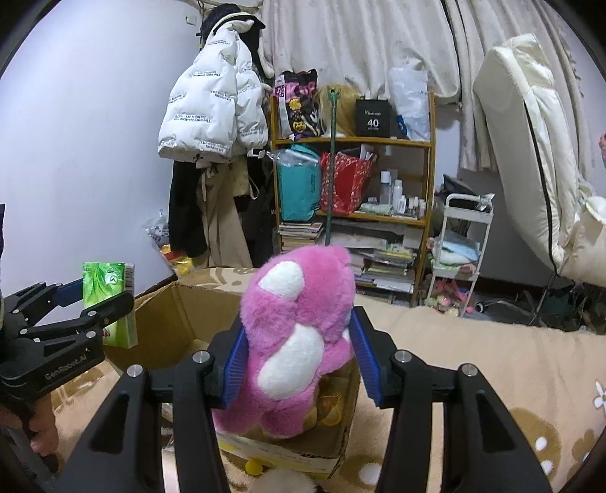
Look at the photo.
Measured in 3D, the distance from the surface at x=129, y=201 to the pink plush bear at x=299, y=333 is 1230mm.
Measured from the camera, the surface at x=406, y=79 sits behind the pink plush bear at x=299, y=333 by 594mm.
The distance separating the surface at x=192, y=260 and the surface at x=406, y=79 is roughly 1290mm.
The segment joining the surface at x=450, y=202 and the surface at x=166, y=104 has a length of 1453mm.
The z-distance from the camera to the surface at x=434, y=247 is 811mm.
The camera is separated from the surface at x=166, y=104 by 948mm.
